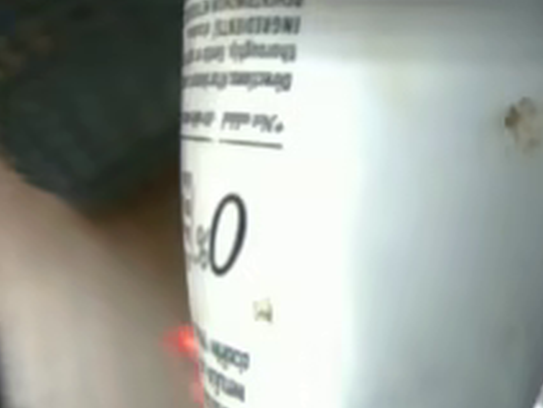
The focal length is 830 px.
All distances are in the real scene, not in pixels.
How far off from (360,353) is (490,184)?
0.050 feet

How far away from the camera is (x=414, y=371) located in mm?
59

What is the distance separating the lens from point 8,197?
84.5 cm

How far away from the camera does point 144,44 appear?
69.7cm

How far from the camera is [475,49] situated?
0.057 m

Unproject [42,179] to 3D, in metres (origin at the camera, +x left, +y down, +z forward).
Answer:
(0.199, -0.022, 0.742)

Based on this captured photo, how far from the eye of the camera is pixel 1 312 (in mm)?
748

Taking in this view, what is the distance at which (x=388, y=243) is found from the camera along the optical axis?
59 mm

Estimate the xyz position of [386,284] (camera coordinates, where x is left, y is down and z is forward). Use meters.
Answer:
(-0.008, 0.006, 0.059)

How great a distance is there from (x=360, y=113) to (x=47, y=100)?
25.97 inches

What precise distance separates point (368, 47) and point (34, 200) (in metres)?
0.805

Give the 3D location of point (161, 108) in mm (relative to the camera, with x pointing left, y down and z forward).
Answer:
(97, -87, 753)

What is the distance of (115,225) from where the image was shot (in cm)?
76.6

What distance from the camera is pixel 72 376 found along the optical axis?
2.220 ft

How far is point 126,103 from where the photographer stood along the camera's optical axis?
0.730 metres
